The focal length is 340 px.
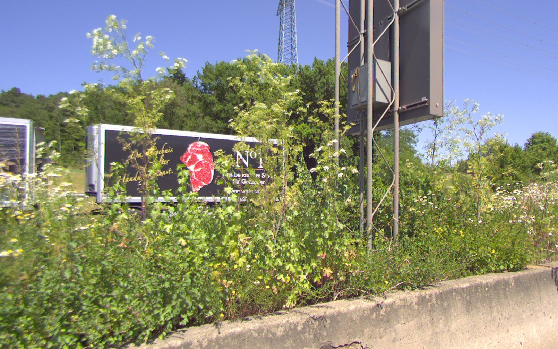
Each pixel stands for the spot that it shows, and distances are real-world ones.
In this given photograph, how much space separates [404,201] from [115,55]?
3075 mm

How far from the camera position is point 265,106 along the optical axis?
267 centimetres

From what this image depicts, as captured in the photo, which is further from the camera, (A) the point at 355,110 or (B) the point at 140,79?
(A) the point at 355,110

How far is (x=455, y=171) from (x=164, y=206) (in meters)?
3.72

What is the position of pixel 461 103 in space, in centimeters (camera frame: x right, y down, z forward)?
(209, -77, 381)

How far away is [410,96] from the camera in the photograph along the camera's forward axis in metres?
3.19

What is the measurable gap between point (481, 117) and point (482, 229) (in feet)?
4.04

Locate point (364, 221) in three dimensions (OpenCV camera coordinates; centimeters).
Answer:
(97, 51, 381)

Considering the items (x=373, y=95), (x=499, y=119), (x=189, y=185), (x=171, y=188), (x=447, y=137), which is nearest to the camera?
(x=171, y=188)

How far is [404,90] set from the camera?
128 inches

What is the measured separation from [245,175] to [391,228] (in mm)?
1717

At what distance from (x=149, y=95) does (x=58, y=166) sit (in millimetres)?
926

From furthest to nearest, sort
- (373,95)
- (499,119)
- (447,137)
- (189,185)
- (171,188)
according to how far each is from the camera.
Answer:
1. (499,119)
2. (447,137)
3. (373,95)
4. (189,185)
5. (171,188)

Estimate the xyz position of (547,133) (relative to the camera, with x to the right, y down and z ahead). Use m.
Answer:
(49.05, -7.20, 59.52)

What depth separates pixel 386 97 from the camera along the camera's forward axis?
3296 millimetres

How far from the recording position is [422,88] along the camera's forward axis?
10.1ft

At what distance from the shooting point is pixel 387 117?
135 inches

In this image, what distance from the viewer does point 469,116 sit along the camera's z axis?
331cm

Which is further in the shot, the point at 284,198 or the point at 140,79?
the point at 284,198

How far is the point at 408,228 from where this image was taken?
3.61 meters

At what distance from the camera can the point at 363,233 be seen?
3.75 meters

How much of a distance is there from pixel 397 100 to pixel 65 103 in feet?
8.96
